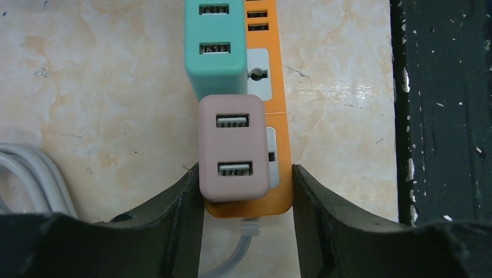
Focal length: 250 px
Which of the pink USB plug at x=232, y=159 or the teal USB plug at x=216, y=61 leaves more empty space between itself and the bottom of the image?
the teal USB plug
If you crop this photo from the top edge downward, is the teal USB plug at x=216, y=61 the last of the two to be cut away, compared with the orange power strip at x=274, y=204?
no
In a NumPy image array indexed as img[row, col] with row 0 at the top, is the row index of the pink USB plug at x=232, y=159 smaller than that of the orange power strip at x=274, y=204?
yes
